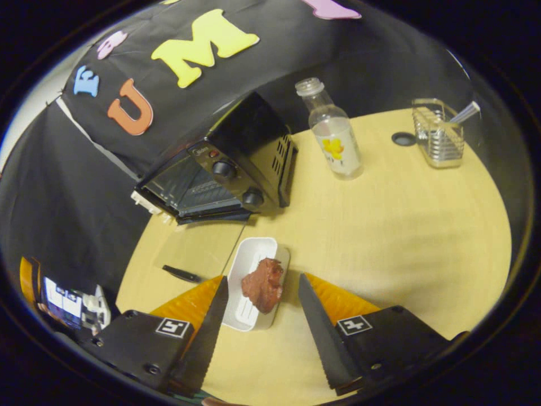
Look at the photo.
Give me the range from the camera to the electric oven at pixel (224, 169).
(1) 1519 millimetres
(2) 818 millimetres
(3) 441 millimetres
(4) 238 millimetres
(4) 238 millimetres
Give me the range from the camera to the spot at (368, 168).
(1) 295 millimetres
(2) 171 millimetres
(1) 295 millimetres
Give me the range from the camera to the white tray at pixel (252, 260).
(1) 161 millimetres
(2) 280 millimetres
(2) 280 millimetres
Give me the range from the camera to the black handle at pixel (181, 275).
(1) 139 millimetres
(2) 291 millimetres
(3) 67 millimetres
(2) 291 millimetres
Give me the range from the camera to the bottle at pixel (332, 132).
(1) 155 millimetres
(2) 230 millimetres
(2) 230 millimetres
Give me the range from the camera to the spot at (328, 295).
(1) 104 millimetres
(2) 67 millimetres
(1) 104 millimetres
